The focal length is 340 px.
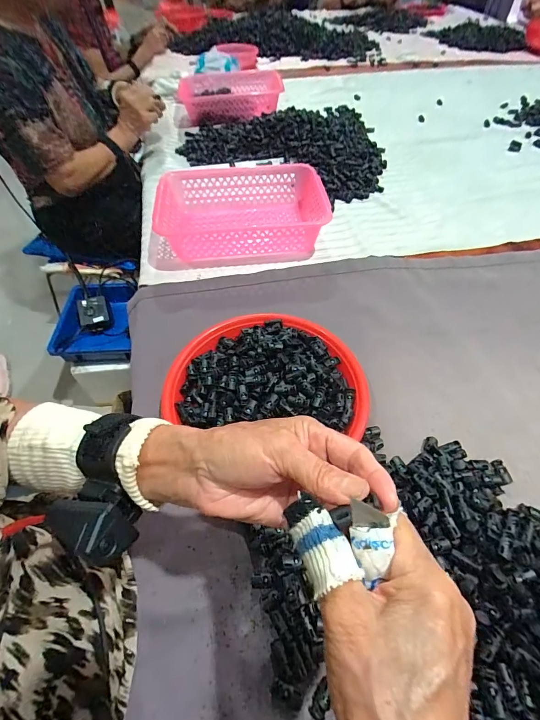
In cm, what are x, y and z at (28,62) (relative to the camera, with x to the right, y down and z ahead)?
(-50.4, -61.9, 71.2)

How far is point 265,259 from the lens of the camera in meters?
0.656

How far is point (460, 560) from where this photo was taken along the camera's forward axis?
0.314m

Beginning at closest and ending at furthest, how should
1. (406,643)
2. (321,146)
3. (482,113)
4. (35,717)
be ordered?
(406,643)
(35,717)
(321,146)
(482,113)

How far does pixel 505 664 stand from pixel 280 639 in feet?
0.597

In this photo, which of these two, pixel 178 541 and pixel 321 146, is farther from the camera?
pixel 321 146

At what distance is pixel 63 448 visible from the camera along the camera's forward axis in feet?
0.844

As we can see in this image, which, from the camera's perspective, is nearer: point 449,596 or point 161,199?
point 449,596

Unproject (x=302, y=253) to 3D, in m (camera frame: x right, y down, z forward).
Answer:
(0.062, -0.203, 0.650)

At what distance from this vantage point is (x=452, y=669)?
13.5 cm

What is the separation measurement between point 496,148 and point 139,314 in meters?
1.003

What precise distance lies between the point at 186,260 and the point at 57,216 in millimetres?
547

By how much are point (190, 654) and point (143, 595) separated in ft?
0.216

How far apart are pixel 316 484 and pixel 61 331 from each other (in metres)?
0.886

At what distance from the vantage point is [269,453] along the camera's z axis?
0.191 metres

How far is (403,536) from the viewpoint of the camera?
17.3 centimetres

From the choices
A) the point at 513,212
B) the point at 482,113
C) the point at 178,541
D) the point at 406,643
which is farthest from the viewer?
the point at 482,113

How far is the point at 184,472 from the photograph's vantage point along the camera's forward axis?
21.7 cm

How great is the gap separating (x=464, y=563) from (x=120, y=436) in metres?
0.320

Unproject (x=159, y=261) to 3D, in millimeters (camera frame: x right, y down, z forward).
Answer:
(-209, -185, 645)

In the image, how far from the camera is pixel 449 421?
0.440 meters

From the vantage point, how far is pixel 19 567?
0.887ft
